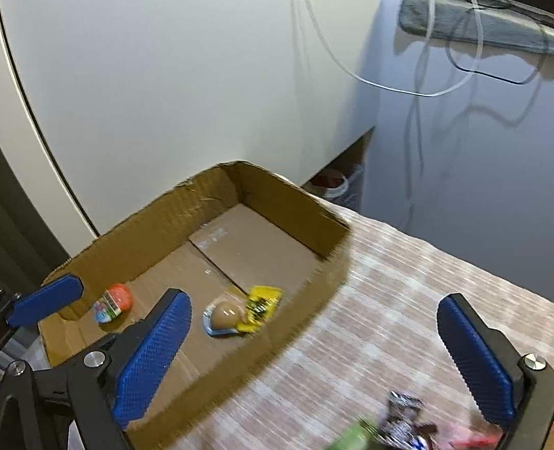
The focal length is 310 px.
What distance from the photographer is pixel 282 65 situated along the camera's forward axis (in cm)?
40.6

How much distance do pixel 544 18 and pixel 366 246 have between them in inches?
28.72

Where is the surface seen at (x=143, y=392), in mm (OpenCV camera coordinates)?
(-38, 46, 72)

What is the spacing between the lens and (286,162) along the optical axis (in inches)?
20.68

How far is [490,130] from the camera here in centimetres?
51.0

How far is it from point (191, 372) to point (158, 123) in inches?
9.81

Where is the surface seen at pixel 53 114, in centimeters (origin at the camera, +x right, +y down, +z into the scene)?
(-20.5, -9.4, 21.9)

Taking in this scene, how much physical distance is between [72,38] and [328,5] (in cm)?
38.0

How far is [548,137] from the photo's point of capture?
41.9 centimetres

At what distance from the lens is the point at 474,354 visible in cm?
7.2

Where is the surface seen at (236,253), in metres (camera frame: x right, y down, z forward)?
(-0.041, 0.028, 0.314)

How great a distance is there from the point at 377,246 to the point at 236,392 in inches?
7.55

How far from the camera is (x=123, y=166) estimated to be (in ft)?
0.999

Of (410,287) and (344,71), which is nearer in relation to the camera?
(410,287)

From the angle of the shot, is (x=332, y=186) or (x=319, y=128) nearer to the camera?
(x=319, y=128)

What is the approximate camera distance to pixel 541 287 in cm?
59.5

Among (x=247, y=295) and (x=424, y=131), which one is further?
(x=424, y=131)

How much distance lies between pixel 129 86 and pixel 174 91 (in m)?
0.055

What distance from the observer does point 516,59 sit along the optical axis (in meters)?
0.384

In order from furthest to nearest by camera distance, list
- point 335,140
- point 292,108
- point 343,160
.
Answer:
point 343,160
point 335,140
point 292,108

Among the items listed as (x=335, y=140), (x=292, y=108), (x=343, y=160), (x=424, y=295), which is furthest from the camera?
(x=343, y=160)

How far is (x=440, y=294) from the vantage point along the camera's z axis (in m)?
0.256

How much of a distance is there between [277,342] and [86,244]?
0.739ft
